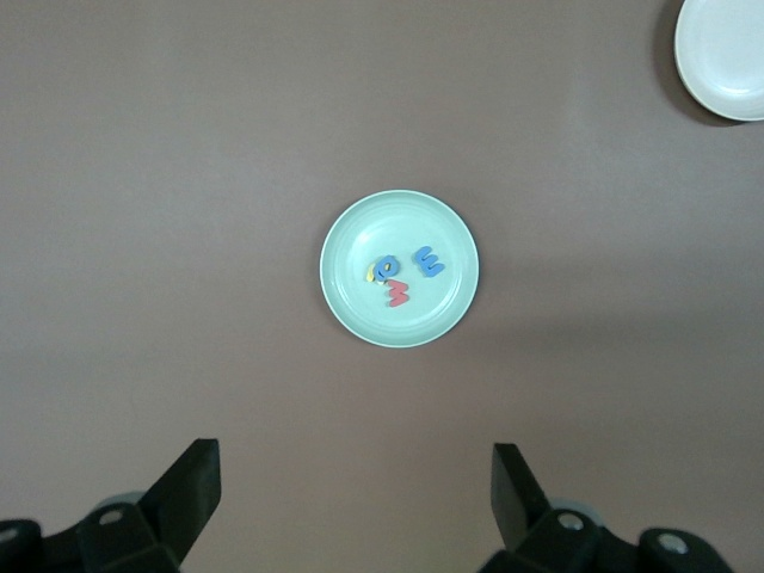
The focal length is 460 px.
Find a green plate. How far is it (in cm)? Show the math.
Position in the image: (417, 318)
Edge pixels: (319, 269), (479, 269)
Apparent size = 479 - 319 = 160 px
Physical size ≈ 20.1 cm
Depth = focal length * physical size / apparent size = 460 * 20.1 / 160 = 57.8 cm
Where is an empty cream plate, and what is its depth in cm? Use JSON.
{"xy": [721, 54], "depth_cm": 55.7}
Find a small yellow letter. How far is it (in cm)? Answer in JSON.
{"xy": [370, 275], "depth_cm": 60.1}
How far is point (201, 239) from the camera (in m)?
0.60
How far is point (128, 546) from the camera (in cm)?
9.3
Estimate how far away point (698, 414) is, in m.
0.64
